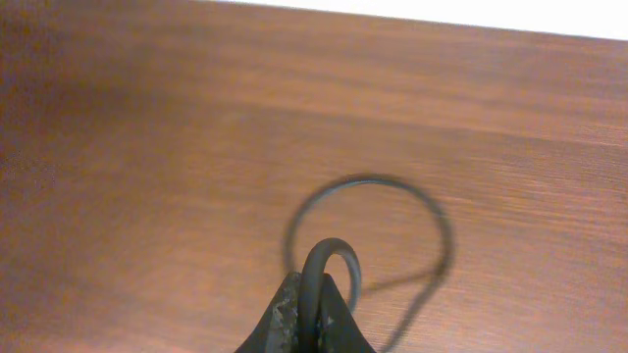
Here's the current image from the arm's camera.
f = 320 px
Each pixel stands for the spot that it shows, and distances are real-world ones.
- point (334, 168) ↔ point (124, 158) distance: 24.1 cm
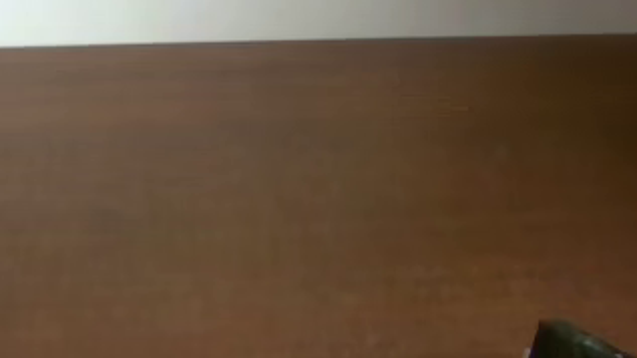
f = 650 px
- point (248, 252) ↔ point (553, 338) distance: 28.7 cm
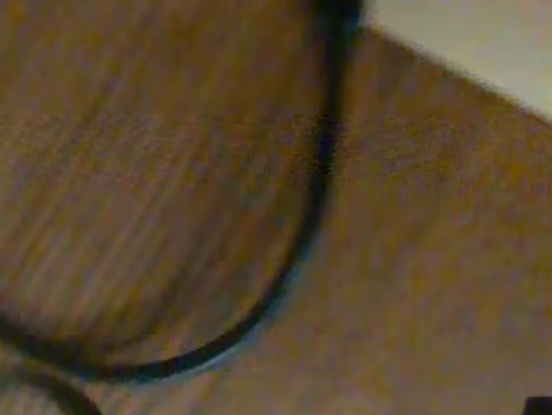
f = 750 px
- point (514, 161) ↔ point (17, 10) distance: 13.5 cm
